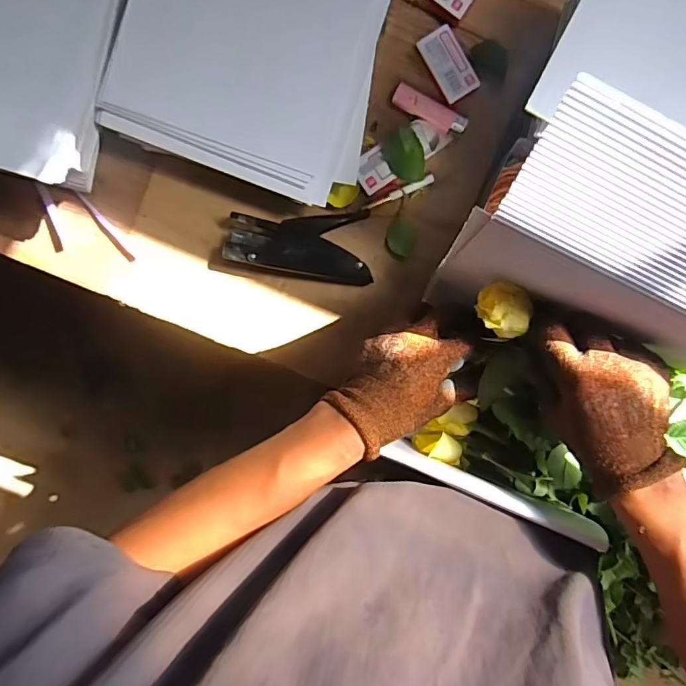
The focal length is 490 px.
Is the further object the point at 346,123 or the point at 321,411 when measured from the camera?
the point at 346,123

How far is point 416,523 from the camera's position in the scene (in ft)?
1.13

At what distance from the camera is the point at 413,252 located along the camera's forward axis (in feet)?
1.77

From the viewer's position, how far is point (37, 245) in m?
0.57

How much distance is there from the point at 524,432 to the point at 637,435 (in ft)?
0.33

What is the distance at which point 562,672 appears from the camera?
0.24m

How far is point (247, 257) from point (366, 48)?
0.779 feet

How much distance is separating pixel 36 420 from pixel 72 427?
10.8 cm

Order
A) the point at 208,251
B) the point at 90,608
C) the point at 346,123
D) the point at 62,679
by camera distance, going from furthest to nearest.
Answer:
the point at 208,251 > the point at 346,123 > the point at 90,608 > the point at 62,679

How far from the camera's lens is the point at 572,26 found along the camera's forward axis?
1.106 ft

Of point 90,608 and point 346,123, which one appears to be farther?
point 346,123

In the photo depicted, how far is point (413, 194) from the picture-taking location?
530mm

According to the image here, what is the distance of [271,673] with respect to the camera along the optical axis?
219 mm

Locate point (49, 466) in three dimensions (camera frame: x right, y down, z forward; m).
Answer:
(-0.827, 0.357, 1.499)

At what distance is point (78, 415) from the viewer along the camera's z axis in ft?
4.87

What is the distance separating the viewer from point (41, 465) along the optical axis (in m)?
1.49

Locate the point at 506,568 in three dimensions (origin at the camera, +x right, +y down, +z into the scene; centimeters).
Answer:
(12.2, 16.6, 34.1)

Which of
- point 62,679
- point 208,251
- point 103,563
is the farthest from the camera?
point 208,251

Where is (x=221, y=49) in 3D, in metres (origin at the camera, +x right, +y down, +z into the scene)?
(-0.117, -0.292, 0.529)

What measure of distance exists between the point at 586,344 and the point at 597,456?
0.08m

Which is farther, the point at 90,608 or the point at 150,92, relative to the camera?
the point at 150,92

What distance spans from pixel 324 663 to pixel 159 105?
0.52 m

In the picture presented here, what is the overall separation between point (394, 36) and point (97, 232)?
37.3 cm
